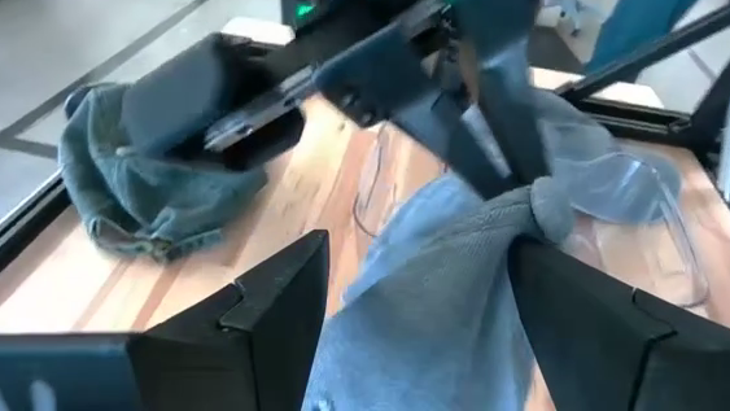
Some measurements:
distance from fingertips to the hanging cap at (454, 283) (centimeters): 1.0
